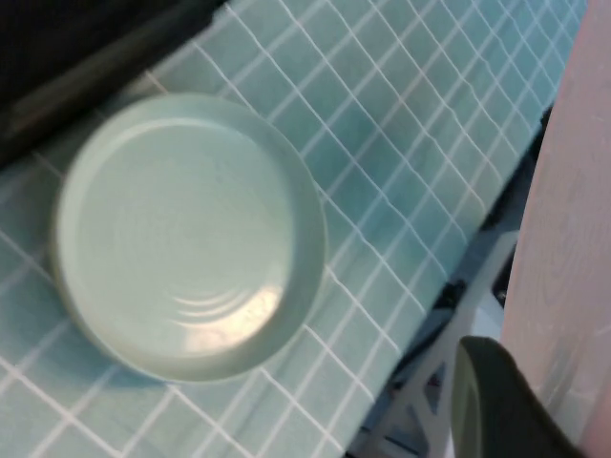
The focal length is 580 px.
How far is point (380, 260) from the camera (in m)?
0.568
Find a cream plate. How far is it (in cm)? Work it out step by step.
Pixel: (187, 245)
Opposite edges: (155, 376), (224, 101)
Span in the image = √((224 - 155)² + (376 - 101)²) = 284 px
Actual span ≈ 19.8 cm
Depth = focal length · actual span / span in the image = 580 · 19.8 / 284 = 40.4 cm
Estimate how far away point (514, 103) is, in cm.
77.8
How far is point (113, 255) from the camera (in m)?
0.388
